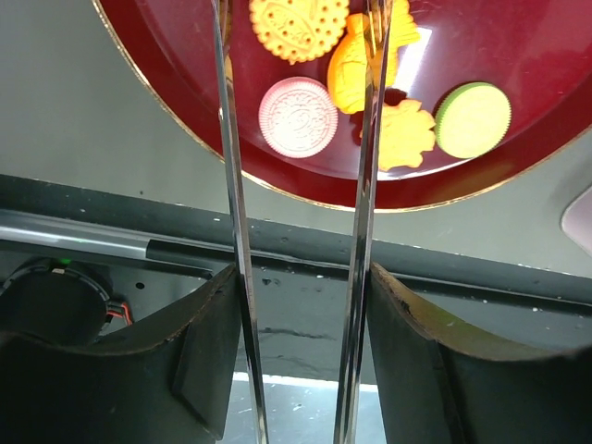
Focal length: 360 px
Question: Sweeping sideways from the photo's centre, which direction gets you to the green round at 473,119 before you hit the edge, left or right?
Answer: Right.

Question: Plotting raw top-origin pixel (x, y) centers on a standard y-up chart, which point sits nearer the chart's top, the orange round at 298,26 or the pink round at 298,117?
Answer: The pink round.

Question: If paper is unrolled rightward across the image from beyond both, which of the orange round at 298,26 or the green round at 473,119 vanishes under it second?
Answer: The green round.

